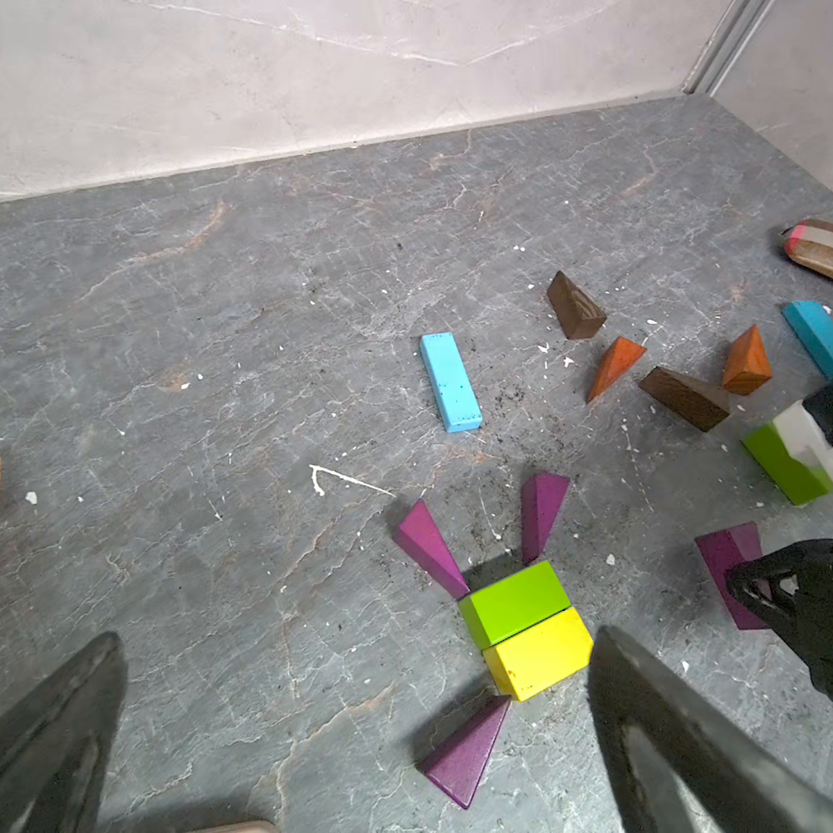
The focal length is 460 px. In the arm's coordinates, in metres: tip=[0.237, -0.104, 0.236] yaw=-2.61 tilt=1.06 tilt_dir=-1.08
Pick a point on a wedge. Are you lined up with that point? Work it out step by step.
Wedge: pixel (725, 557)
Spot straight below the gripper: (332, 706)
Error right in the image: about 0.264 m
Error up in the image: about 0.080 m
Image right, in the arm's axes = (cos(yaw), sin(yaw)) = (cos(-2.61), sin(-2.61)) = (-0.862, -0.507)
Image up, in the arm's axes = (-sin(yaw), cos(yaw)) = (0.507, -0.862)
Move = error right * image right + error up * image up = 0.264 * (-0.862, -0.507) + 0.080 * (0.507, -0.862) = (-0.187, -0.203) m
New position = tip + move = (0.237, -0.104) + (-0.187, -0.203) = (0.050, -0.307) m
Length of the move = sqrt((-0.187)^2 + (-0.203)^2) = 0.276 m
Lined up (within 0.02 m)? 0.276 >= 0.02, so no
